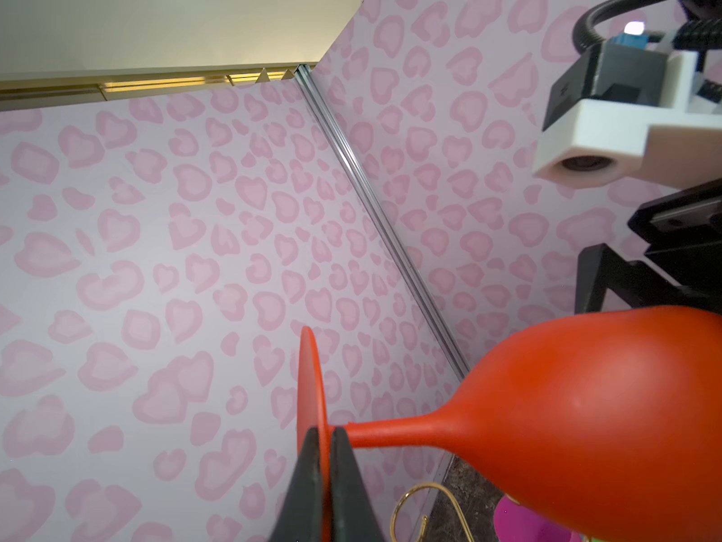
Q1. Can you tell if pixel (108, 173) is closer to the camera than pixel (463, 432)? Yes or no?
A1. No

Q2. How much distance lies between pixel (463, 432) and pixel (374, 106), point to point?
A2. 0.764 metres

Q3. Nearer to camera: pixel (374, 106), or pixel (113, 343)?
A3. Pixel (113, 343)

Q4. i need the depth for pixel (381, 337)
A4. 0.748 metres

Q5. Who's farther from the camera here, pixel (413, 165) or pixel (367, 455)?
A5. Pixel (413, 165)

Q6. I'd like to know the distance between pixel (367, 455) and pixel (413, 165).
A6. 0.617 metres

